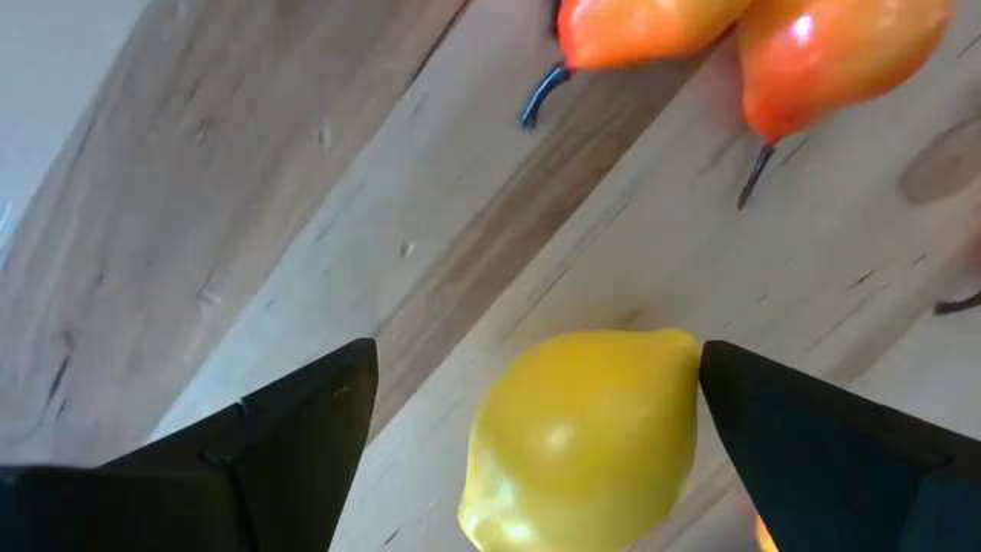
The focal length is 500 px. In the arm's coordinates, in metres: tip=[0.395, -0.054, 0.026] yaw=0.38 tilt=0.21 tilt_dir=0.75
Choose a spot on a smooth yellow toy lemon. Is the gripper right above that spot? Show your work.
Smooth yellow toy lemon: at (580, 451)
Where the gripper would land: (539, 366)
Offset right in the picture ~ 0.001 m
Offset up in the picture ~ -0.007 m
Picture right, in the arm's axes = (cos(yaw), sin(yaw)) = (cos(0.38), sin(0.38)) = (0.929, 0.371)
Picture up, in the arm's axes = (-sin(yaw), cos(yaw)) = (-0.371, 0.929)
Move = offset right * picture right + offset up * picture up = 0.001 * (0.929, 0.371) + (-0.007) * (-0.371, 0.929) = (0.004, -0.006) m
Target = tip + move = (0.395, -0.054) + (0.004, -0.006) = (0.399, -0.060) m
Distance to move = sqrt(0.004**2 + (-0.006)**2) = 0.007 m
Lined up (within 0.02 m)? 0.007 < 0.02, so yes
